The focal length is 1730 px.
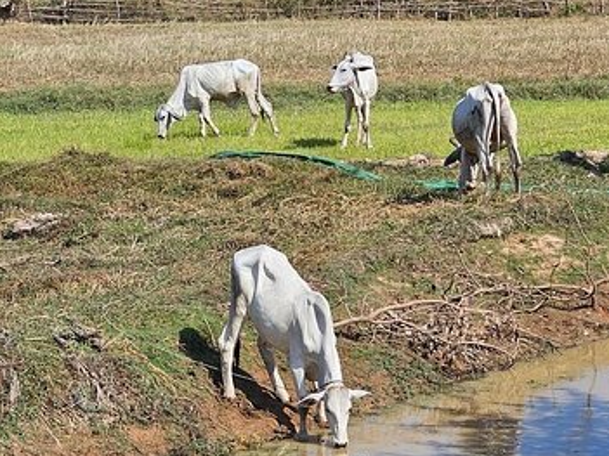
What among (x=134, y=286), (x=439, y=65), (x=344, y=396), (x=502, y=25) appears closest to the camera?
(x=344, y=396)

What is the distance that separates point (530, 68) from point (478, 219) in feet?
62.9

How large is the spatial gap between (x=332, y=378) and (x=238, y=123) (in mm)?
17820

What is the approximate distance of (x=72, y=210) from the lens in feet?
61.8

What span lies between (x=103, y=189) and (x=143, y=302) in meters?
6.62

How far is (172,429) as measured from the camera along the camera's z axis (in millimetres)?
12174

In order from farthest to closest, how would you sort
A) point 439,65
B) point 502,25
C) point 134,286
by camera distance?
point 502,25, point 439,65, point 134,286

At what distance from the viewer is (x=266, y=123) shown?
29.3 m

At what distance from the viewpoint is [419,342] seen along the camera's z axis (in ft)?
48.1

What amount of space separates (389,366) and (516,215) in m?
4.27

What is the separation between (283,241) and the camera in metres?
16.8

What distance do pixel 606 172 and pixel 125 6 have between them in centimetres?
3986

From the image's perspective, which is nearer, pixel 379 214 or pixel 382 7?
pixel 379 214

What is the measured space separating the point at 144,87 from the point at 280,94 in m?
3.02

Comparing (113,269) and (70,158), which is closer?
(113,269)

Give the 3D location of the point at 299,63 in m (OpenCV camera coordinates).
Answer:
(-0.11, -3.67, 38.46)

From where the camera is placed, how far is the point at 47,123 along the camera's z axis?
29.7m

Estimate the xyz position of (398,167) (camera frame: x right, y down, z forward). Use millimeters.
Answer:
(1206, -784, 22344)

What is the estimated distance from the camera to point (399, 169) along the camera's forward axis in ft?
72.8

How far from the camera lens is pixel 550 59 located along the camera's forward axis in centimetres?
3777

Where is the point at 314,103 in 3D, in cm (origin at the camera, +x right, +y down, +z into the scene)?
(20, -235, 3253)

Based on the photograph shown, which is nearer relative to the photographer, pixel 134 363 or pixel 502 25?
pixel 134 363

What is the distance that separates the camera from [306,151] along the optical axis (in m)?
24.5
